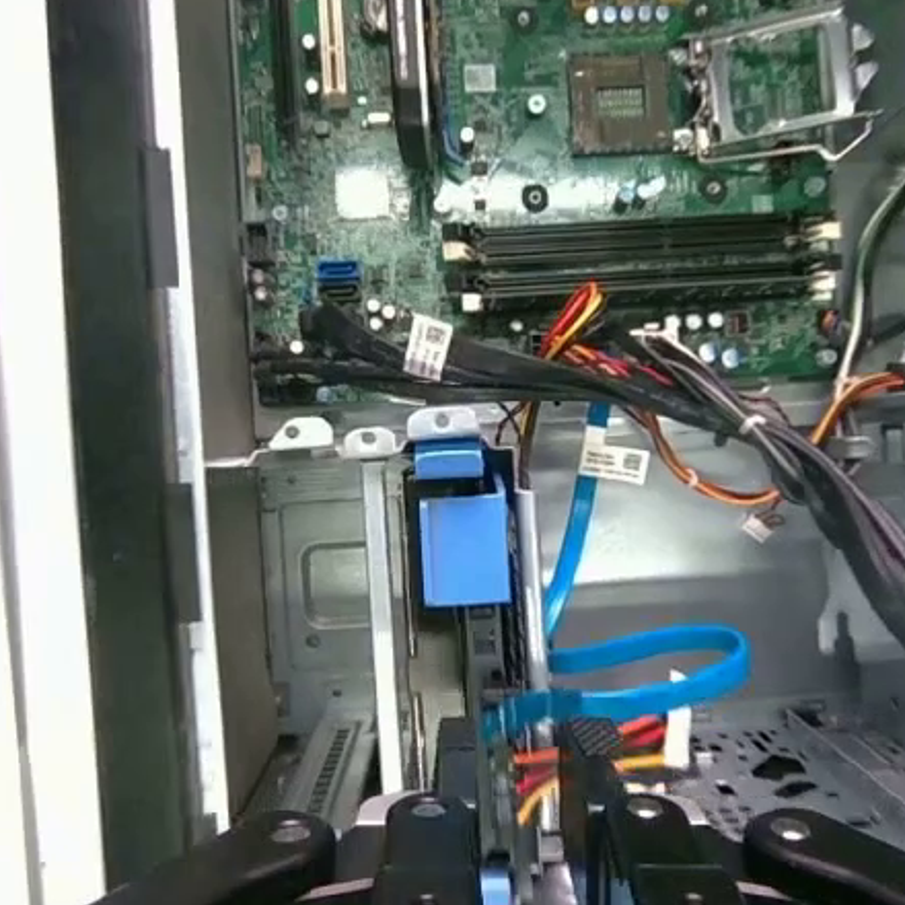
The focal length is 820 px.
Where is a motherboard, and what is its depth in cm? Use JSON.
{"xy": [467, 114], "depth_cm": 33.8}
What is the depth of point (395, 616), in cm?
20.0
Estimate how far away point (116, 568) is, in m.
0.178
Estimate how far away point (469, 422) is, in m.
0.196
